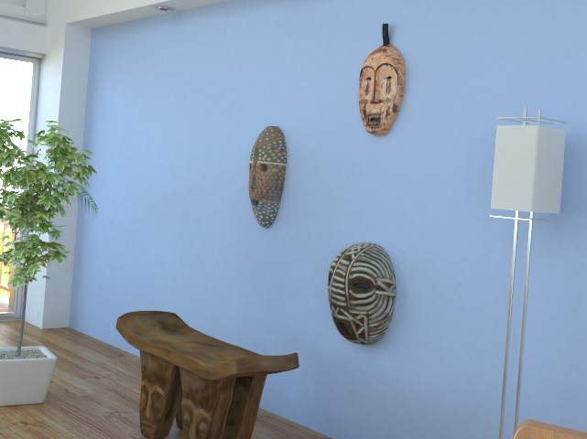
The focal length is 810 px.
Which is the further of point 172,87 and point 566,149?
point 172,87

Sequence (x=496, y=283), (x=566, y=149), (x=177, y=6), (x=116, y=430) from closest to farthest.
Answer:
(x=566, y=149)
(x=496, y=283)
(x=116, y=430)
(x=177, y=6)

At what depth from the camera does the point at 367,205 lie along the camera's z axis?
3730mm

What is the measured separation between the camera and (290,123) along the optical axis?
13.7ft

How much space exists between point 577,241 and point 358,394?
4.35 feet

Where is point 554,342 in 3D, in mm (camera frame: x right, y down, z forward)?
(959, 452, 2968)

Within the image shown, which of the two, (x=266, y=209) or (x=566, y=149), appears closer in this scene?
(x=566, y=149)

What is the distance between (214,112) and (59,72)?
1769 mm

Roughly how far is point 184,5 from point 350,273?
86.9 inches

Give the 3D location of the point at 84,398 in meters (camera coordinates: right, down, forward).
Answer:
(-1.07, 0.92, 4.27)

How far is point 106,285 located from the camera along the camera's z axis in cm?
565

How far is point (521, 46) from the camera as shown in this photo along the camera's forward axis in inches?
122

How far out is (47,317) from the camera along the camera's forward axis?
5.97 meters

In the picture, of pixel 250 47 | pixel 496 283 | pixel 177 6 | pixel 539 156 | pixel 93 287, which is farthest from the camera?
pixel 93 287

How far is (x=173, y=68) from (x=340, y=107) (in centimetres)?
159

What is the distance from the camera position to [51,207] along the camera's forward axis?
4.13 metres

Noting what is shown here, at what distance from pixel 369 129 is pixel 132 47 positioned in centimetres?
243

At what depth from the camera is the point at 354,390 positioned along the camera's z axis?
3.76 m

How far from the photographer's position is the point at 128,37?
218 inches

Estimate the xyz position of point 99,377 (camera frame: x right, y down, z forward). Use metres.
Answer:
(-1.10, 0.89, 4.71)

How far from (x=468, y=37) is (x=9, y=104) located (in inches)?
156

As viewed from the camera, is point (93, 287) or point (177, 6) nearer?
point (177, 6)

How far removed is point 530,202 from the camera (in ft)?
9.08
